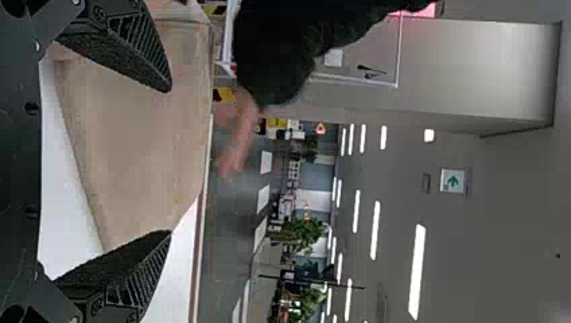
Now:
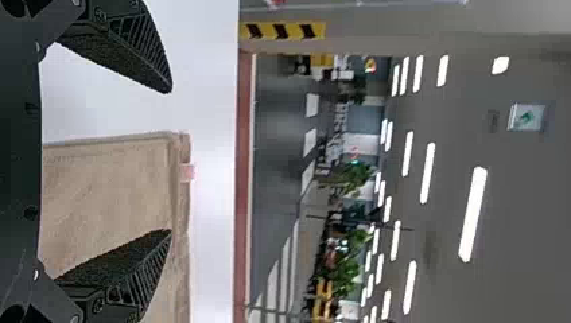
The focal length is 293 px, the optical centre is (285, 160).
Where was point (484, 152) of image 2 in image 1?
[422, 211]
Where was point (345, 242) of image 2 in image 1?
[298, 304]
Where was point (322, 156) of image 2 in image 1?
[275, 213]
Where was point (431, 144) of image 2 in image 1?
[377, 203]
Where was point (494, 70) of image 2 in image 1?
[426, 138]
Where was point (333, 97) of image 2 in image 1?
[286, 155]
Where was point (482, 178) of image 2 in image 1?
[422, 236]
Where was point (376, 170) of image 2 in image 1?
[328, 226]
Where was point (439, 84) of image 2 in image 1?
[382, 147]
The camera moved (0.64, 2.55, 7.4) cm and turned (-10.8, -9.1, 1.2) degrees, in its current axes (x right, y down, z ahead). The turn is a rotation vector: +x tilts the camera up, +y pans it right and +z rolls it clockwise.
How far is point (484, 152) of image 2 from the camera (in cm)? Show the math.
Same point in image 1: (422, 211)
Lens distortion: small
With the camera's turn undone = (422, 211) rotated by (10.8, 9.1, -1.2) degrees = (482, 154)
Parallax in x = 482 - 484 = -2 px, too small to triangulate
Depth by eye ≈ 366.9 cm
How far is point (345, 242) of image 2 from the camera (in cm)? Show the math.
Same point in image 1: (298, 304)
Lens distortion: small
With the camera's turn undone = (298, 304) rotated by (10.8, 9.1, -1.2) degrees = (345, 242)
Parallax in x = 345 - 345 = 0 px, too small to triangulate
Depth by eye ≈ 1007.1 cm
